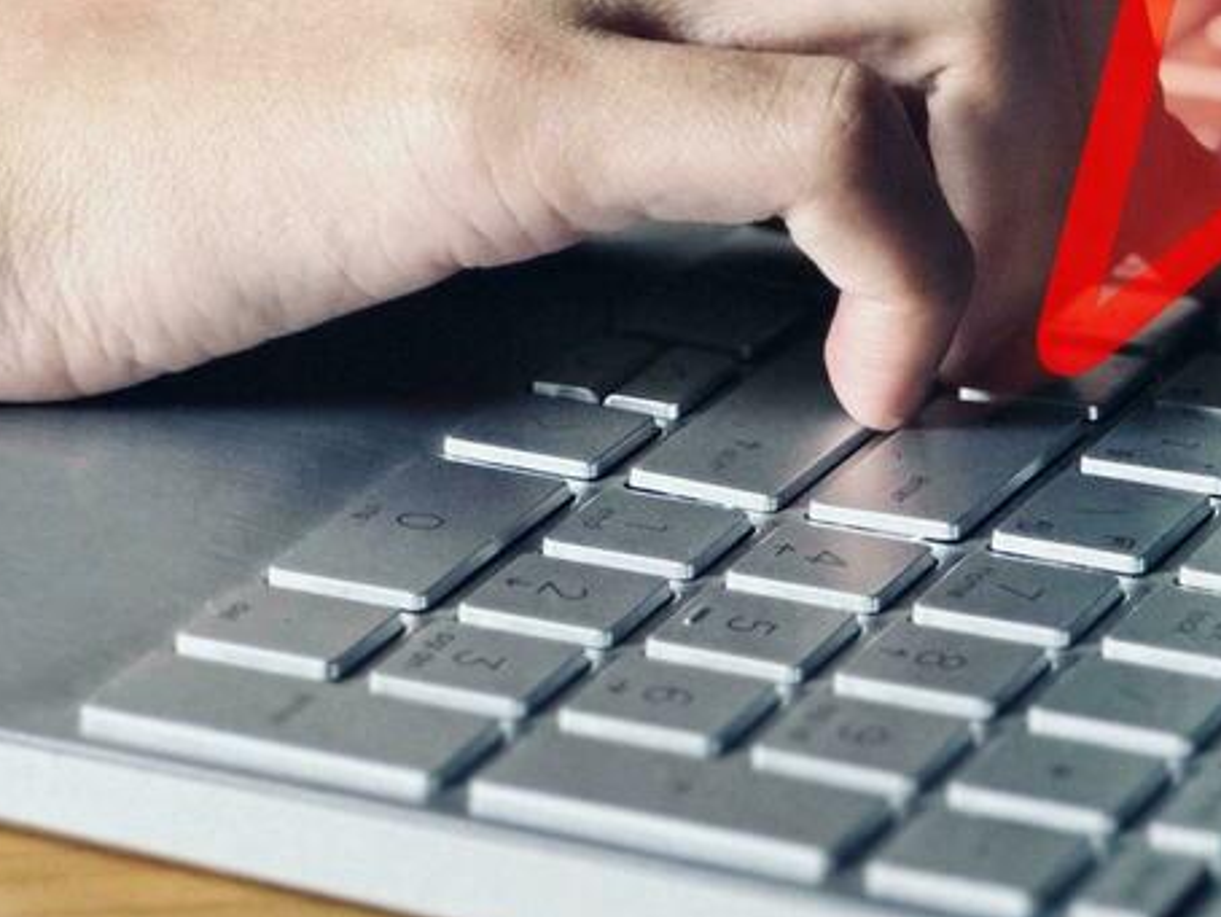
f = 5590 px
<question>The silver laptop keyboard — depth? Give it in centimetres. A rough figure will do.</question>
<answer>58 cm</answer>
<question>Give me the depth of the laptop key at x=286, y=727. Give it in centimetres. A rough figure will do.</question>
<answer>53 cm</answer>
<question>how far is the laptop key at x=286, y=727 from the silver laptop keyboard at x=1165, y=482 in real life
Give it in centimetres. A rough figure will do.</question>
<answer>10 cm</answer>
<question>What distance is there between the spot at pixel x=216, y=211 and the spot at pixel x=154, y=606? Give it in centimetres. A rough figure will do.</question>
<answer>6 cm</answer>
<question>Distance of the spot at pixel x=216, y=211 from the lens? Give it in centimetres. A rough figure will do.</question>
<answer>60 cm</answer>
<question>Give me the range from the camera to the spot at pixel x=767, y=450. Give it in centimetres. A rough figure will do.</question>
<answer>59 cm</answer>
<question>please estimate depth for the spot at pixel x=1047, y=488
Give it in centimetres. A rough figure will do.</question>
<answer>58 cm</answer>
